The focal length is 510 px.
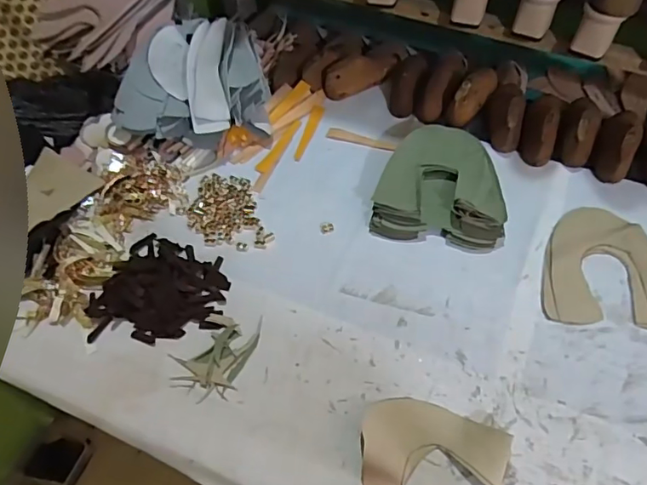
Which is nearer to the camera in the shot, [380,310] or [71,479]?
[380,310]

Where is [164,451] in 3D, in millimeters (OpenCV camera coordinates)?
(-171, 225, 544)

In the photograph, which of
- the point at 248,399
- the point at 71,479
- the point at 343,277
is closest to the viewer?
the point at 248,399

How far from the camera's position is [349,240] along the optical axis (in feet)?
2.259

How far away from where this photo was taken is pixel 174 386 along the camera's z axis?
587 mm

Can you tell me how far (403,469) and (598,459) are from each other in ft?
0.657

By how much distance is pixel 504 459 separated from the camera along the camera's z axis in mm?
515

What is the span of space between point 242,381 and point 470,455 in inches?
10.33

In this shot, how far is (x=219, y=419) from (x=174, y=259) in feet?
0.701

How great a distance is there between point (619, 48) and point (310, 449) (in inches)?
26.84

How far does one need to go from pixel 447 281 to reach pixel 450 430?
0.186 m

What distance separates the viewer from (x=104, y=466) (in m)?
1.247

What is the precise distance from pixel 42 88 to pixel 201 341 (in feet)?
1.585

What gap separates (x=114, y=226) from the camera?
0.726 m

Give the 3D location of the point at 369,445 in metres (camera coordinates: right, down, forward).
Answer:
(0.049, 0.215, 0.535)

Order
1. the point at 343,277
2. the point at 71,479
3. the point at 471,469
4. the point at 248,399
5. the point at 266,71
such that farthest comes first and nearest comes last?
the point at 71,479, the point at 266,71, the point at 343,277, the point at 248,399, the point at 471,469

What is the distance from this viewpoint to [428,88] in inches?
31.21

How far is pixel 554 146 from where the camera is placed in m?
0.753

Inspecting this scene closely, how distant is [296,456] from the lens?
1.789 ft

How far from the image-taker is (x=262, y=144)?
0.801 meters

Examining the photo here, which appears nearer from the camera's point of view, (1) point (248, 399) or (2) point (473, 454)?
(2) point (473, 454)

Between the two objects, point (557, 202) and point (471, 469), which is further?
point (557, 202)

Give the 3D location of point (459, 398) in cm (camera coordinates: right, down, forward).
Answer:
(15.2, 17.5, 56.5)
